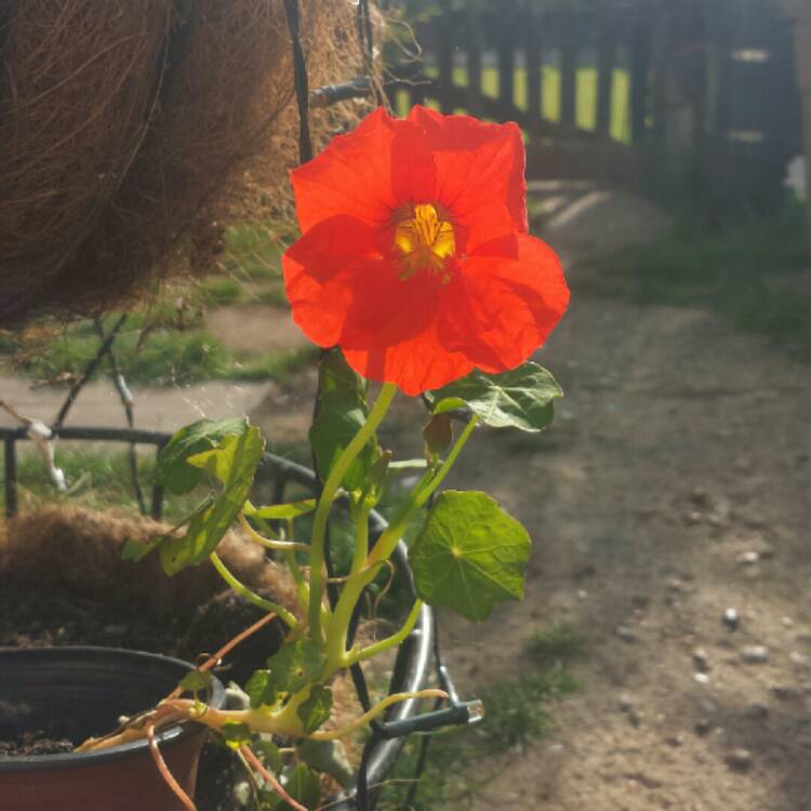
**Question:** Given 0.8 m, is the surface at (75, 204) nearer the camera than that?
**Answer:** Yes

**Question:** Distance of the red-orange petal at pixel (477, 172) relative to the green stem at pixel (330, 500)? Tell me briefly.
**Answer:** About 0.081 m, straight-line.

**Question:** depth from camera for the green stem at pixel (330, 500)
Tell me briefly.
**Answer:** The green stem at pixel (330, 500) sits about 0.441 m away.

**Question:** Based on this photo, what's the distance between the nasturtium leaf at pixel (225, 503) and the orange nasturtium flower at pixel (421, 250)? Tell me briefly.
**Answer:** Approximately 0.070 m.

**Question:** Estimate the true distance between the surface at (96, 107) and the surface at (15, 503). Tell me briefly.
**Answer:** About 0.197 m.

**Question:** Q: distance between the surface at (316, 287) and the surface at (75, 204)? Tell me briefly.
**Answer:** Straight line: 0.107 m.

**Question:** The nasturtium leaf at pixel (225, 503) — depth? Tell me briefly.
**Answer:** Its depth is about 0.431 m.

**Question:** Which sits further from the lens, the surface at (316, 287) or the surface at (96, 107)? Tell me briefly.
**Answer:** The farther one is the surface at (96, 107).

